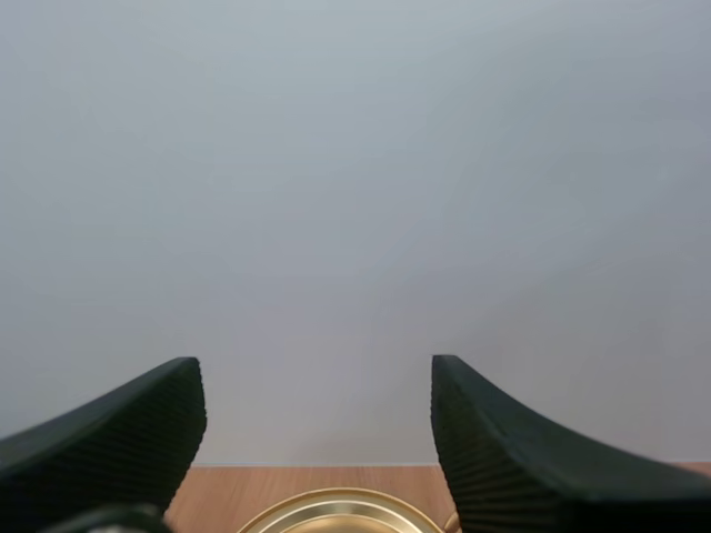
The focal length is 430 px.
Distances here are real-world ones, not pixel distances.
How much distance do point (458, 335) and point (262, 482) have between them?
0.829ft

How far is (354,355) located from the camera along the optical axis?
435mm

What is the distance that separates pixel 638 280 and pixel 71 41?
54.7cm

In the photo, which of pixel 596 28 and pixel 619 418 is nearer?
pixel 596 28

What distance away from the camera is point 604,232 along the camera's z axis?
1.305 feet

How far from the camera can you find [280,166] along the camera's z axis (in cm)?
38.5

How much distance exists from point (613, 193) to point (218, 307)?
38.6 cm

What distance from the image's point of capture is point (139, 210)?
1.305ft

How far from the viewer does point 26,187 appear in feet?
1.288

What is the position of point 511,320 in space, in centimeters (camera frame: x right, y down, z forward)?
(14.5, 5.4, 42.1)

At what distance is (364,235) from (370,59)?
0.151 metres

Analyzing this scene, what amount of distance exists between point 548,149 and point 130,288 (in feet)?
1.352

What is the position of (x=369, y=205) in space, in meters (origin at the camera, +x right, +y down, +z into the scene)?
(0.005, -0.054, 0.395)

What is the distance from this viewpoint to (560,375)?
43.6 centimetres

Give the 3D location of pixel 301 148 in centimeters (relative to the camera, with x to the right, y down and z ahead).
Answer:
(-5.4, -10.4, 38.1)

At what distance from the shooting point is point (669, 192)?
38.8 centimetres

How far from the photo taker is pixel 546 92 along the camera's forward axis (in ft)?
1.204

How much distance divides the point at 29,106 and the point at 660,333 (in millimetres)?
621

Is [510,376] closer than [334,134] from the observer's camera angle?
No

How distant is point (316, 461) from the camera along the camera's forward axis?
18.44 inches

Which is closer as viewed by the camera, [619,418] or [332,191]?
[332,191]
